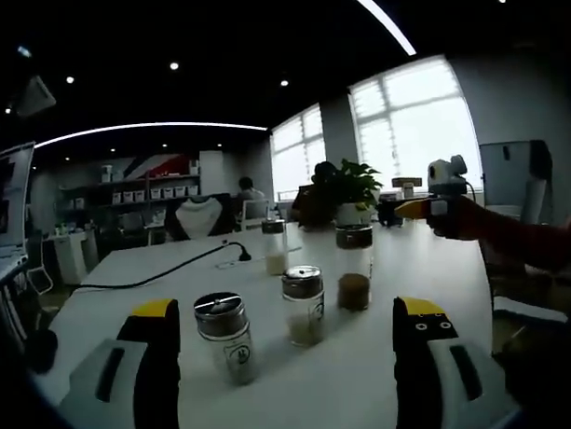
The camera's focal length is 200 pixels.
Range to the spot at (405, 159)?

About 2.1 metres.

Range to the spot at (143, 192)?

About 3.8 metres.

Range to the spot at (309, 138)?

About 3.5 metres.

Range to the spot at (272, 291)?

About 0.3 metres.

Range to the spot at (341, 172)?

About 1.0 metres.

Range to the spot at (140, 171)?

About 3.9 metres.

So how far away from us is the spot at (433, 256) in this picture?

I'd estimate 0.4 metres.

